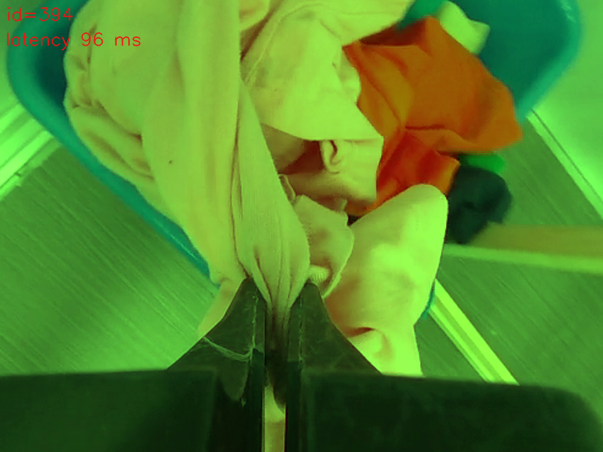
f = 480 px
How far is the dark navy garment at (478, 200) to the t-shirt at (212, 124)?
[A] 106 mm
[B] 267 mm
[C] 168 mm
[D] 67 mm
[B]
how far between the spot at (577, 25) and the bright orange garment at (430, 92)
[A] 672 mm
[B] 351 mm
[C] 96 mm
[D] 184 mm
[D]
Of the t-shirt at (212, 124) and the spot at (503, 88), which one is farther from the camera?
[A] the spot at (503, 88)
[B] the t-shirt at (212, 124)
[A]
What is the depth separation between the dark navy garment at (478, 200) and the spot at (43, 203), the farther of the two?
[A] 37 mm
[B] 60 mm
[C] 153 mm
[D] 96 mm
[B]
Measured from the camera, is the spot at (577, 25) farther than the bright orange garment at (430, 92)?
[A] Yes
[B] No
[A]
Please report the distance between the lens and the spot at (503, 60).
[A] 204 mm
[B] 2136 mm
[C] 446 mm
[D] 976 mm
[C]
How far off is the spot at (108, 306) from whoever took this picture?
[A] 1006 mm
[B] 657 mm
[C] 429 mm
[C]
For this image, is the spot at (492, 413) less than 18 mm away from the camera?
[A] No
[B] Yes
[A]
